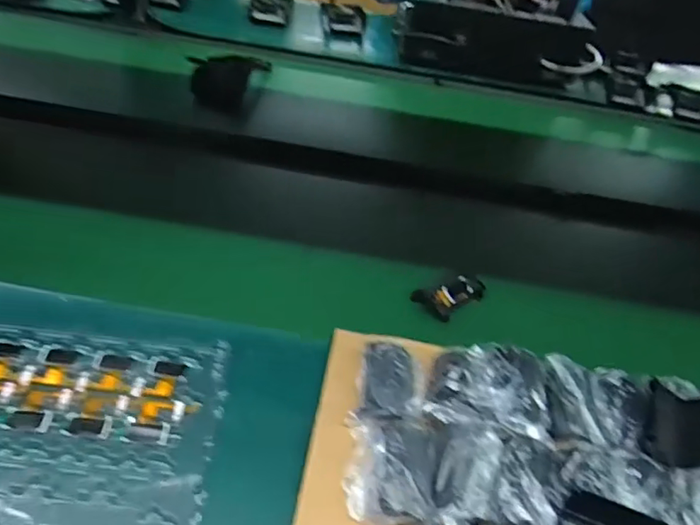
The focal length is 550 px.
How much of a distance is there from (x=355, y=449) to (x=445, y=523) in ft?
0.282

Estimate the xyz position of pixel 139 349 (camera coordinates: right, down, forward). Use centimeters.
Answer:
(-18.2, 7.5, 46.7)

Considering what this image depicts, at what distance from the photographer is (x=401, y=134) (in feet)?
3.538

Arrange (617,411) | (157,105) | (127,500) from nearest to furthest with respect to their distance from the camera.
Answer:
(127,500)
(617,411)
(157,105)

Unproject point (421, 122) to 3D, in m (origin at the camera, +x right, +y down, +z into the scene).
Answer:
(0.136, -0.268, 1.063)

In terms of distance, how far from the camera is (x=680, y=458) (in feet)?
1.462

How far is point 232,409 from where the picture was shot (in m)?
0.438

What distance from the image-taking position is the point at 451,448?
42.2cm

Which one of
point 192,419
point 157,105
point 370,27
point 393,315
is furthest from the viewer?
point 370,27

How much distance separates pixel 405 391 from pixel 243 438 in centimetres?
13.4

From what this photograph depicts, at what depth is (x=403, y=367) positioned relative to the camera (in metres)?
0.468

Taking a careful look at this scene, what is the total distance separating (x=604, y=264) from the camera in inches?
48.41

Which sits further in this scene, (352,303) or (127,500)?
(352,303)

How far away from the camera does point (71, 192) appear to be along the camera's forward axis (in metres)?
0.916

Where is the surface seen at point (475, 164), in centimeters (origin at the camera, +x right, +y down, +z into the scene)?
(25.1, -19.6, 111.2)

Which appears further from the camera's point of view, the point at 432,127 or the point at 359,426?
the point at 432,127

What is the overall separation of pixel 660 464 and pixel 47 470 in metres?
0.466

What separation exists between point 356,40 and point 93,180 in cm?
58.4

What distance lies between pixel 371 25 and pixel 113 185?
0.640 m

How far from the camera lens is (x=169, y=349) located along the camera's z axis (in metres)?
0.467

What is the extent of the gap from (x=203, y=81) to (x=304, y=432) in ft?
1.950

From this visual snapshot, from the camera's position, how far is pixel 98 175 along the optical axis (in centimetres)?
93.6
